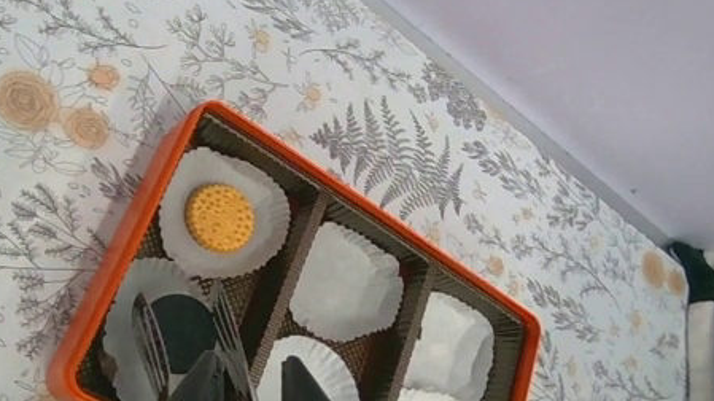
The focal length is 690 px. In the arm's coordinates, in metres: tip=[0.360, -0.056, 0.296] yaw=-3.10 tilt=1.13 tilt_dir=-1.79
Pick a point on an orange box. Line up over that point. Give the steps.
Orange box: pixel (108, 274)
Spot straight below the gripper: (25, 398)
Offset right in the image: about 0.034 m
Offset up in the image: about 0.069 m
Image right, in the arm's axes = (cos(yaw), sin(yaw)) = (cos(-3.10), sin(-3.10)) = (-0.999, -0.042)
Image up, in the arm's axes = (-sin(yaw), cos(yaw)) = (0.042, -0.999)
Move = offset right * image right + offset up * image up = 0.034 * (-0.999, -0.042) + 0.069 * (0.042, -0.999) = (-0.031, -0.070) m
Target = tip + move = (0.360, -0.056) + (-0.031, -0.070) = (0.329, -0.126) m
Length of the move = sqrt((-0.031)^2 + (-0.070)^2) = 0.077 m
Lined up before moving (within 0.02 m)? 0.077 >= 0.02, so no
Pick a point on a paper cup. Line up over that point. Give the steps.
Paper cup: pixel (271, 202)
Spot straight below the gripper: (25, 398)
Offset right in the image: about 0.153 m
Offset up in the image: about 0.136 m
Image right, in the arm's axes = (cos(yaw), sin(yaw)) = (cos(-3.10), sin(-3.10)) = (-0.999, -0.042)
Image up, in the arm's axes = (-sin(yaw), cos(yaw)) = (0.042, -0.999)
Move = offset right * image right + offset up * image up = 0.153 * (-0.999, -0.042) + 0.136 * (0.042, -0.999) = (-0.147, -0.142) m
Target = tip + move = (0.360, -0.056) + (-0.147, -0.142) = (0.213, -0.198) m
Length of the move = sqrt((-0.147)^2 + (-0.142)^2) = 0.204 m
Lined up before moving (within 0.02 m)? 0.204 >= 0.02, so no
